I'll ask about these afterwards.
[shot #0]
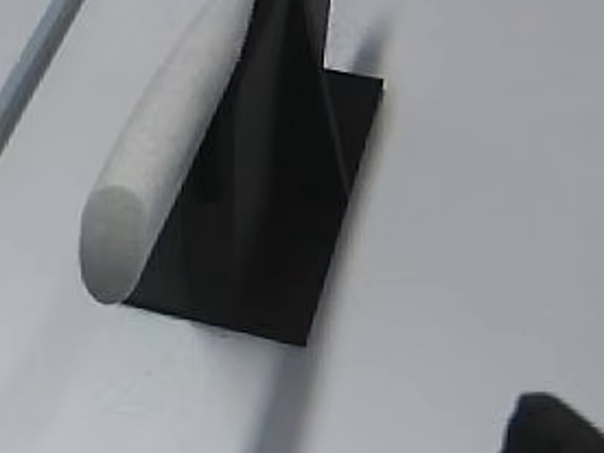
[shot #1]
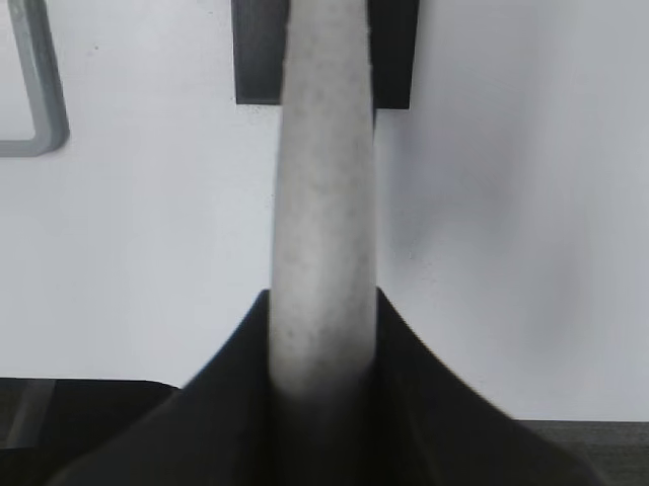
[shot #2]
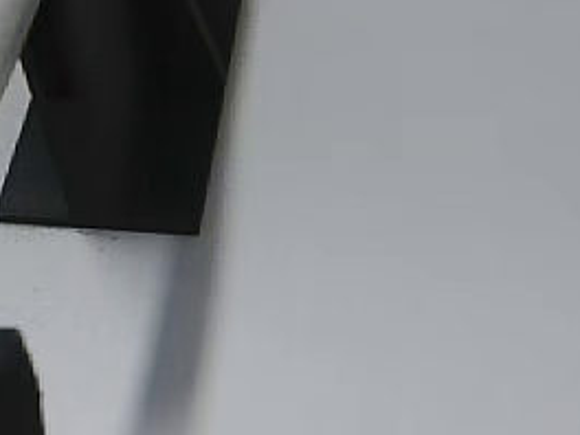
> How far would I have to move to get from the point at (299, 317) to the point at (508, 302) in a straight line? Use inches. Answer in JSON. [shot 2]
{"answer_in": 3.1}
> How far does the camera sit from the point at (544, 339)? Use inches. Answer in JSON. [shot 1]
{"answer_in": 11.5}
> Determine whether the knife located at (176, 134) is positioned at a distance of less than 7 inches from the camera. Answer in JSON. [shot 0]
{"answer": false}
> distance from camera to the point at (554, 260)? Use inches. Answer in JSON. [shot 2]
{"answer_in": 16.4}
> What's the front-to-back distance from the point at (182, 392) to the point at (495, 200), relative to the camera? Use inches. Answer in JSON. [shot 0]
{"answer_in": 2.8}
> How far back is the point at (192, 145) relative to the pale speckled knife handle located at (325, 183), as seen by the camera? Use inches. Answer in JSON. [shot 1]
{"answer_in": 6.1}
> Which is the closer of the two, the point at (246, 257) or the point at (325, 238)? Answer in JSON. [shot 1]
{"answer": "point at (325, 238)"}
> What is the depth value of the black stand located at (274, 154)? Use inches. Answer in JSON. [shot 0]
{"answer_in": 16.9}
